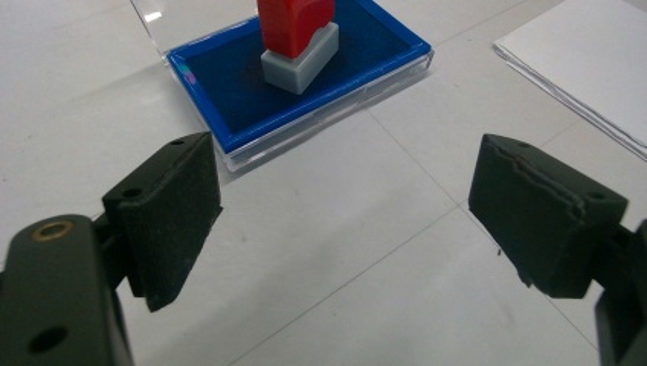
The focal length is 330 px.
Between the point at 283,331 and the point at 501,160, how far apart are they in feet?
0.334

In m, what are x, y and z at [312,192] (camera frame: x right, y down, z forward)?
(-0.005, 0.005, 0.163)

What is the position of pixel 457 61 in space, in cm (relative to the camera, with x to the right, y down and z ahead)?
(8.5, -7.6, 20.8)

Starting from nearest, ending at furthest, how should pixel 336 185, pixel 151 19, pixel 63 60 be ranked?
pixel 336 185
pixel 63 60
pixel 151 19

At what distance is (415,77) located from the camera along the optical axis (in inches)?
7.92

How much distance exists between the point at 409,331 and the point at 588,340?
0.228ft

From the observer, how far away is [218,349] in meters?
0.129

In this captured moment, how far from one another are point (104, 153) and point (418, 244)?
0.169 m

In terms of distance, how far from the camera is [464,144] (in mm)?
176

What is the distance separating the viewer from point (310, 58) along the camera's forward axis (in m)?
0.171

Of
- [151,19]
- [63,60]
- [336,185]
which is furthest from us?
[151,19]

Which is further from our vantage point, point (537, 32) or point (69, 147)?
point (537, 32)

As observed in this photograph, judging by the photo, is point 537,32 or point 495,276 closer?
point 495,276

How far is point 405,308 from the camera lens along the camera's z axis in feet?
0.445

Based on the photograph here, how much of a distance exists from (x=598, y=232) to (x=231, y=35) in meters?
0.200

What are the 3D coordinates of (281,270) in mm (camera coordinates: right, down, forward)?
(-18, 39, 144)

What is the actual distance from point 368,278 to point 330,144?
0.239ft

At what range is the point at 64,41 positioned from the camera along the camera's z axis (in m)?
0.223

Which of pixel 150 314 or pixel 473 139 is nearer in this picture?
pixel 150 314

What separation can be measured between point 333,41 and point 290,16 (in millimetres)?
40

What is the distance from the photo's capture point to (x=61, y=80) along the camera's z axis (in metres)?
0.205

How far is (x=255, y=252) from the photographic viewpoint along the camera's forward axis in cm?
14.9

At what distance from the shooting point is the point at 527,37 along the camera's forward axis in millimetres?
214
